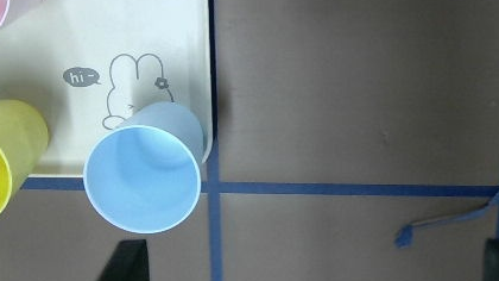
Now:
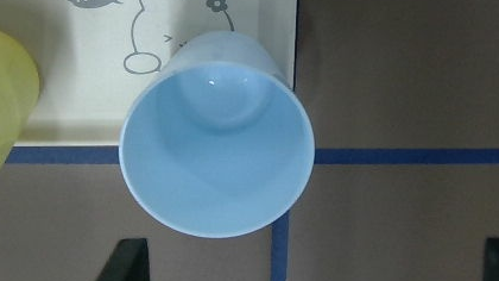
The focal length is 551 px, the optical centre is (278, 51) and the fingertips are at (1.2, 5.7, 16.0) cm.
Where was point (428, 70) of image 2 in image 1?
[310, 127]
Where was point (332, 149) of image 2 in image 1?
[246, 182]
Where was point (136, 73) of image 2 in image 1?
[110, 129]
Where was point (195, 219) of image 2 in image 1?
[134, 222]
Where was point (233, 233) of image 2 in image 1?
[154, 231]
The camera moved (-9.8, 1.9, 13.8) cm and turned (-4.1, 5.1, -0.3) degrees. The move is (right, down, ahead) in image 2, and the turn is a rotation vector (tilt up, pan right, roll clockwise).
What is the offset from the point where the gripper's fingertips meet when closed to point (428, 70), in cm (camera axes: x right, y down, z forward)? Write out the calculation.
Same point in image 1: (310, 127)
Lens distortion: small
With the camera's turn undone = (310, 127) rotated by (4.1, -5.1, 0.3) degrees = (261, 87)
Parallax in x = 261 - 428 = -167 px
Pixels from centre = 261 - 278 = -17 px
Depth = (focal length * move right - pixels from centre * move ahead) / parallax = (551 * (-9.8) - (-17) * 13.8) / (-167) = (-5399.8 - (-234.6)) / (-167) = -5165.2 / (-167) = 30.9 cm
Right of the camera = (x - centre x) * depth / focal length = (428 - 278) * 30.9 / 551 = 8.4 cm
Down from the camera = (y - centre y) * depth / focal length = (70 - 51) * 30.9 / 551 = 1.1 cm
From the fingertips = (right, down, depth) - fingertips = (8.4, 1.1, 30.9) - (1.2, 5.7, 16.0) = (7.2, -4.6, 14.9) cm
If I closed now, would that point be between the fingertips? no
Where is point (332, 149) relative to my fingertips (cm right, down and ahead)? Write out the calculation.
Same point in image 1: (246, 182)
Lens distortion: small
With the camera's turn undone = (246, 182) rotated by (4.1, -5.1, 0.3) degrees = (197, 142)
Parallax in x = 197 - 332 = -135 px
Pixels from centre = 197 - 278 = -81 px
Depth = (focal length * move right - pixels from centre * move ahead) / parallax = (551 * (-9.8) - (-81) * 13.8) / (-135) = (-5399.8 - (-1117.8)) / (-135) = -4282 / (-135) = 31.7 cm
Right of the camera = (x - centre x) * depth / focal length = (332 - 278) * 31.7 / 551 = 3.1 cm
Down from the camera = (y - centre y) * depth / focal length = (149 - 51) * 31.7 / 551 = 5.6 cm
From the fingertips = (right, down, depth) - fingertips = (3.1, 5.6, 31.7) - (1.2, 5.7, 16.0) = (1.9, -0.1, 15.7) cm
If I closed now, would that point be between the fingertips? no
